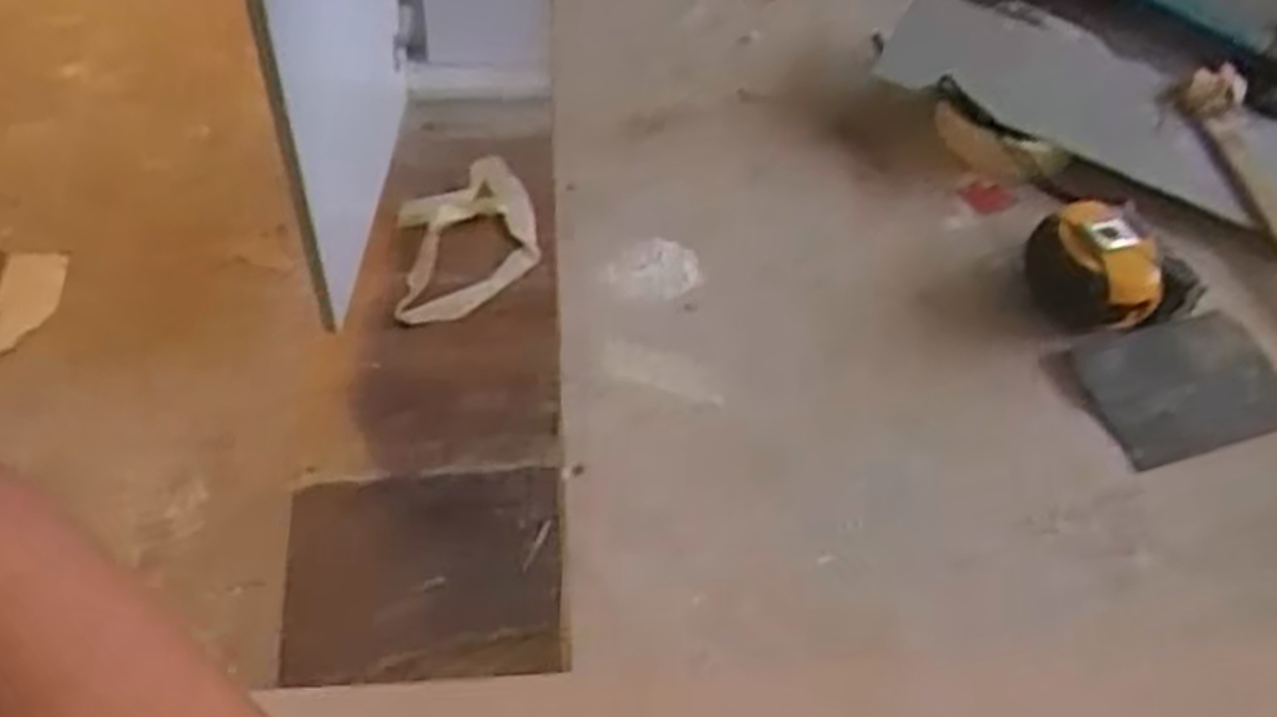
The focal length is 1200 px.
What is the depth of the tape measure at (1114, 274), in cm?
64.9
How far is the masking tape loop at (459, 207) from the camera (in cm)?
176.1
